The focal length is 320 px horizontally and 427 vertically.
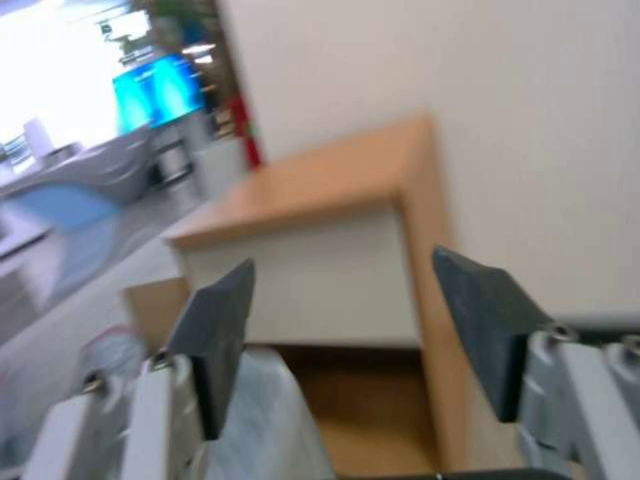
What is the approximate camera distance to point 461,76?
0.642m

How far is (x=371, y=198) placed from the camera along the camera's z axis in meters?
0.386

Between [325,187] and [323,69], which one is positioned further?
[323,69]

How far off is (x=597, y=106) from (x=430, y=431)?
21.16 inches

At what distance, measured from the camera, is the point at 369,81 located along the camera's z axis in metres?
0.704

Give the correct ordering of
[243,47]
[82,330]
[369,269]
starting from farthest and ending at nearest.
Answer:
[82,330]
[243,47]
[369,269]

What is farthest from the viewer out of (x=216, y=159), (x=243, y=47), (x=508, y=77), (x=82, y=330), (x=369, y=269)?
(x=82, y=330)

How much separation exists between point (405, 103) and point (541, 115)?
0.847ft

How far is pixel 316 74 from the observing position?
738 mm

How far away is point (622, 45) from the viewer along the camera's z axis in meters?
0.547

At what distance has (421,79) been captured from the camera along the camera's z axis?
668 mm

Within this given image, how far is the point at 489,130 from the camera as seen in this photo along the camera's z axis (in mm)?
658

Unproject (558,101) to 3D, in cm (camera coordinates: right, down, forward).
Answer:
(44.6, -19.8, 60.3)

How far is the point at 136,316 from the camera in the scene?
3.891 feet

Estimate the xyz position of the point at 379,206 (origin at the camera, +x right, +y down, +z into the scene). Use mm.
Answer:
(71, -32, 391)

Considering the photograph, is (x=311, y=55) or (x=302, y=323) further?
(x=311, y=55)

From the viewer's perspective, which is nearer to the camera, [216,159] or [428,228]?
[428,228]

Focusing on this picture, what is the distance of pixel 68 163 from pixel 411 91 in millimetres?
4788

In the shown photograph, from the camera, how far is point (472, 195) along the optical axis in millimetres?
715

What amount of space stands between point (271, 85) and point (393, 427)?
0.629 meters

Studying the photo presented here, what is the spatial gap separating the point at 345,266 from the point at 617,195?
578mm

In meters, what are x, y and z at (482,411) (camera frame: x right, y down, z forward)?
(0.325, 0.258, 0.648)

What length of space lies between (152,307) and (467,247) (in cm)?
105.2
